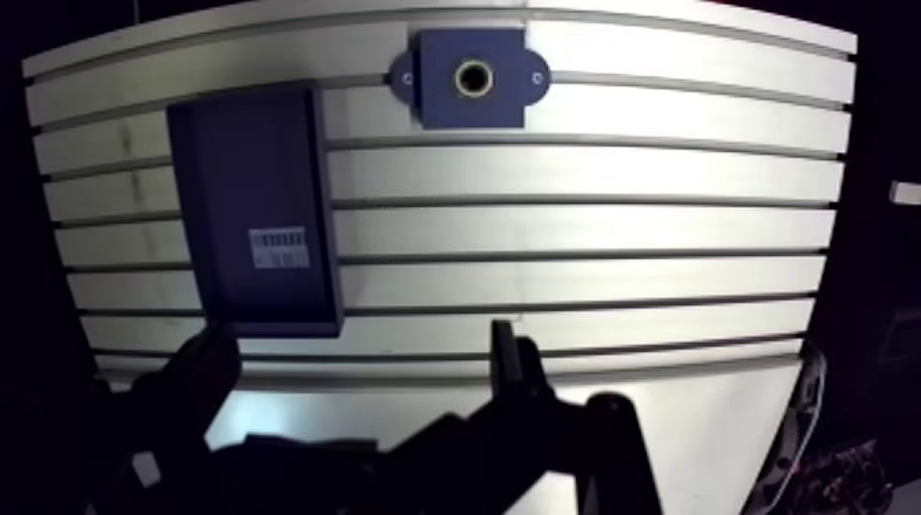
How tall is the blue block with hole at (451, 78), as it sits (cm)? 2.7 centimeters
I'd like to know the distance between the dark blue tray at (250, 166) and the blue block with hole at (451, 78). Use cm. 17.8 centimeters
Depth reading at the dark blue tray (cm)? 40.0 centimeters
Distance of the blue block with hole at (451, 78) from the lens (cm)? 35.6 centimeters
